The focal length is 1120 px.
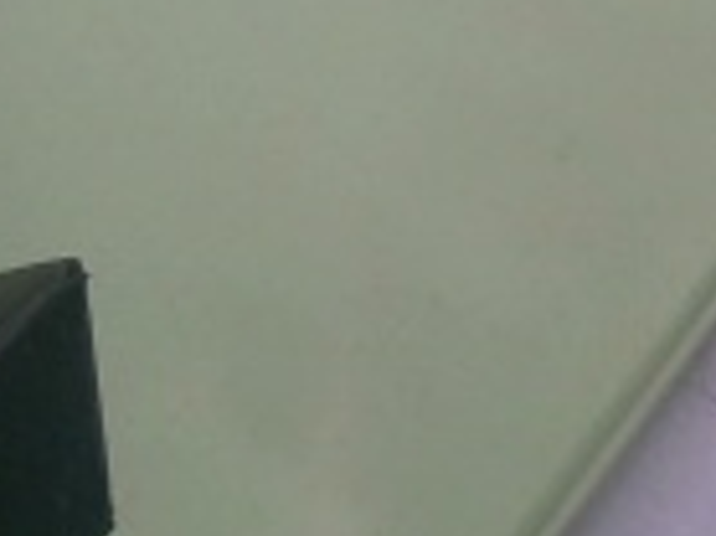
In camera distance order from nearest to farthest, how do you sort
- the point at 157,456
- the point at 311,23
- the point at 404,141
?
the point at 157,456
the point at 404,141
the point at 311,23

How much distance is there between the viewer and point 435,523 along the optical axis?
184 mm

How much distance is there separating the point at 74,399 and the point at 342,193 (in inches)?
5.27

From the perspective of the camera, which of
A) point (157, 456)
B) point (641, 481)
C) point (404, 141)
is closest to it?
point (641, 481)

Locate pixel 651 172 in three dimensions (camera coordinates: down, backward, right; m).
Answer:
(-0.018, -0.207, 0.056)

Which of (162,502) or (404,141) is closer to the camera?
(162,502)

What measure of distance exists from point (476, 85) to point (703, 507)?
0.097 metres

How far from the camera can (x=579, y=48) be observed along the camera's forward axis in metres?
0.225

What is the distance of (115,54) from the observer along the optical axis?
0.832 ft

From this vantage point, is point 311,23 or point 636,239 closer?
point 636,239

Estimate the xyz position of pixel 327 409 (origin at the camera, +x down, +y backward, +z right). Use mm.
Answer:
(25, -198, -5)

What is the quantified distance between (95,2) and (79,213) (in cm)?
5.8

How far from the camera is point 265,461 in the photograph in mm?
196

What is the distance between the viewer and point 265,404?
20.2cm

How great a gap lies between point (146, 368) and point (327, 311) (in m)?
0.034

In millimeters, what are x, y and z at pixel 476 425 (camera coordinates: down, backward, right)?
(27, -190, 21)

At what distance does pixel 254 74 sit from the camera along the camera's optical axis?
242mm

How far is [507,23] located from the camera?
0.233 meters

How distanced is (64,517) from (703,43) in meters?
0.171

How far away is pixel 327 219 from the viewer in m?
0.219

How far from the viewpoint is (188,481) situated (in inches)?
7.80

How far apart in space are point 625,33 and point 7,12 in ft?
0.463

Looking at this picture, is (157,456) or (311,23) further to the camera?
(311,23)
